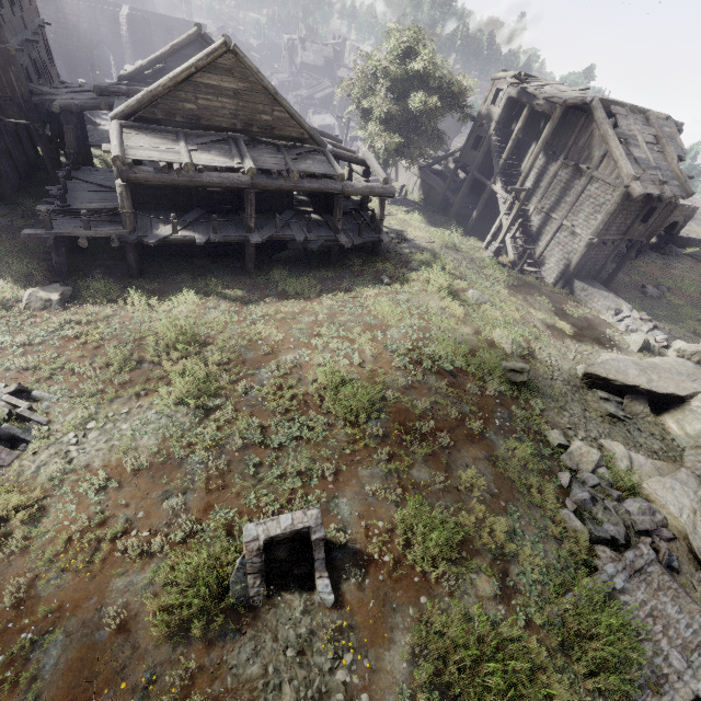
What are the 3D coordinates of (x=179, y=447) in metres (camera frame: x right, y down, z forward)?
(-4.05, 2.29, 8.27)

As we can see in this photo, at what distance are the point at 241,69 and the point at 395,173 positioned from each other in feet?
80.8

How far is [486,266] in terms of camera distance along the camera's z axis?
21.8 m

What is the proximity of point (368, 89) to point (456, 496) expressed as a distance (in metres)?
28.3

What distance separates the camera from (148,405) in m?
9.32

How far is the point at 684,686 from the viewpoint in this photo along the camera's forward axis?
240 inches

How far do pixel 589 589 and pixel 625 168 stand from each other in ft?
70.4

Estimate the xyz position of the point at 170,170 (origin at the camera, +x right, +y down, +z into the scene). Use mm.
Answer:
(-6747, -6747, 13125)

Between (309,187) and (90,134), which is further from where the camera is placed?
(90,134)

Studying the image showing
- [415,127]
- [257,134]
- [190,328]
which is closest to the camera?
[190,328]

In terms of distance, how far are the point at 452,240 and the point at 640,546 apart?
19574 millimetres

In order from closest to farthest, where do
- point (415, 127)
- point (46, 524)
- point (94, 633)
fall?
point (94, 633)
point (46, 524)
point (415, 127)

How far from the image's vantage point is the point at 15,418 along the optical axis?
8.44 m

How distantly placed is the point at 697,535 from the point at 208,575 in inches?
456

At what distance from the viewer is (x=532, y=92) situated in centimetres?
2102

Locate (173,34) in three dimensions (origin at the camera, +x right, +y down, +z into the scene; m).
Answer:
(-20.20, -36.09, 40.03)

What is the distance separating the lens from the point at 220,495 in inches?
294

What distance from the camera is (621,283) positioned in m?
26.4

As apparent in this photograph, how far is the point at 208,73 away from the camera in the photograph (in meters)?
13.4

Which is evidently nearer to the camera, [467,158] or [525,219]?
[525,219]

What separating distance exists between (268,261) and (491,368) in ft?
38.3

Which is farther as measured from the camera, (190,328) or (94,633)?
(190,328)

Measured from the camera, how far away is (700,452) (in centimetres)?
1110
